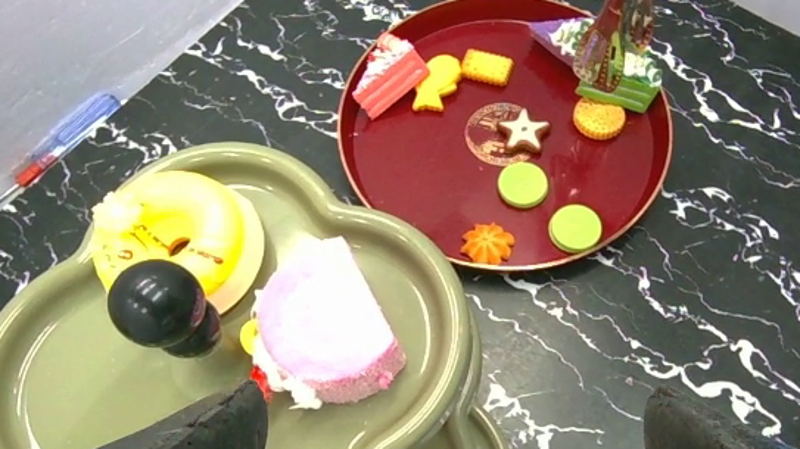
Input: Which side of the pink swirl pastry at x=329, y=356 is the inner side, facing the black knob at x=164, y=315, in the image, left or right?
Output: left
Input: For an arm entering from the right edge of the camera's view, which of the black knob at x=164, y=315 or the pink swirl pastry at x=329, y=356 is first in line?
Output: the pink swirl pastry
